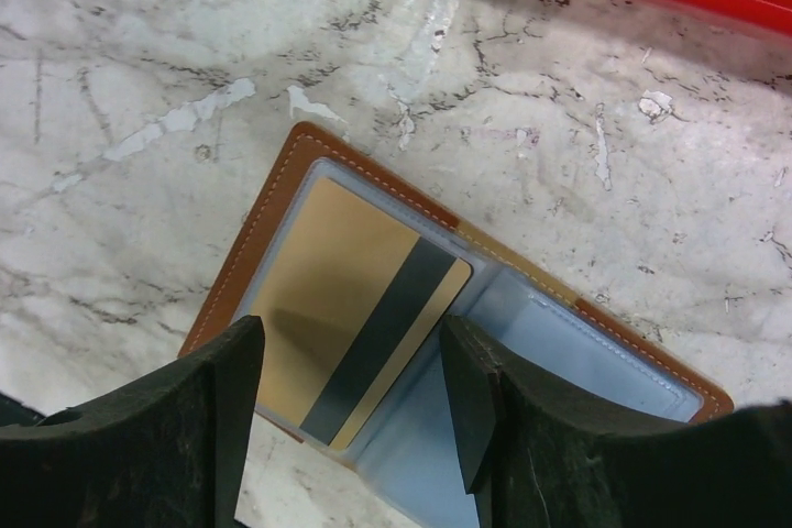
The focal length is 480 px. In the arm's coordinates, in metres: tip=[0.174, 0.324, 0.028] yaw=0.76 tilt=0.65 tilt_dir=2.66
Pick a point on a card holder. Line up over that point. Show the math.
Card holder: pixel (356, 261)
Where the gripper would land: (357, 320)
Gap right in the picture: about 0.000 m
Gap up in the picture: about 0.021 m
Picture right, in the arm's axes = (cos(yaw), sin(yaw)) = (cos(0.76), sin(0.76)) = (0.725, 0.689)
Picture up, in the arm's axes = (-sin(yaw), cos(yaw)) = (-0.689, 0.725)
Move = gap right * picture right + gap up * picture up = 0.000 * (0.725, 0.689) + 0.021 * (-0.689, 0.725) = (-0.014, 0.015) m
Target = tip + move = (0.174, 0.324) + (-0.014, 0.015) = (0.160, 0.339) m
Distance to move = sqrt((-0.014)^2 + 0.015^2) = 0.021 m
Already lined up (within 0.02 m)? 0.021 >= 0.02, so no
